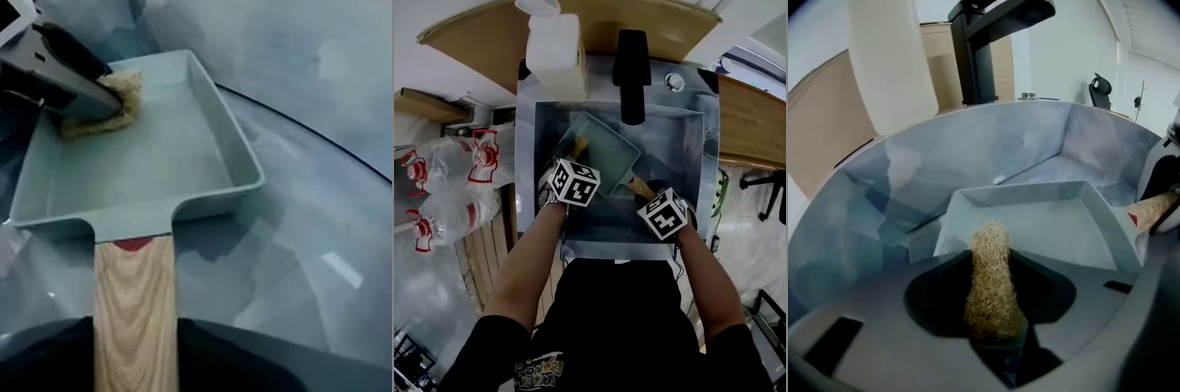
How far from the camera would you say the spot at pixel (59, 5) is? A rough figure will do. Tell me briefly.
Roughly 192mm from the viewpoint.

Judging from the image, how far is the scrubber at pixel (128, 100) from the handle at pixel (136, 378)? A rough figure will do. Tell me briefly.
Straight line: 214mm.

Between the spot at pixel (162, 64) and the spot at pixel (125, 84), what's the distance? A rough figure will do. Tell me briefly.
Straight line: 74mm.

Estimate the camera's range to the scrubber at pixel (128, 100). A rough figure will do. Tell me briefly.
Looks like 208mm.

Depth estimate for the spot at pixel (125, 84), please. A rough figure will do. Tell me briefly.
Roughly 197mm from the viewpoint.

